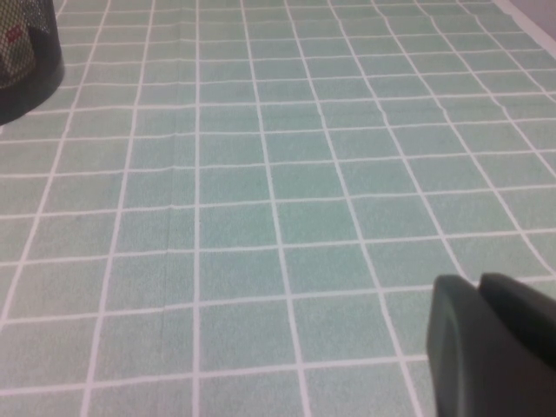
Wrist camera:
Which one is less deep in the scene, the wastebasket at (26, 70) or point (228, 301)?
point (228, 301)

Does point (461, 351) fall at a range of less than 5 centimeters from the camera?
no

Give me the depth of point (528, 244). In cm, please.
about 33.9 centimeters

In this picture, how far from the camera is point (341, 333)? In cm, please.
about 28.6 centimeters

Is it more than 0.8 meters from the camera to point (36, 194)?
no

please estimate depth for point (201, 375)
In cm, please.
about 26.6 centimeters

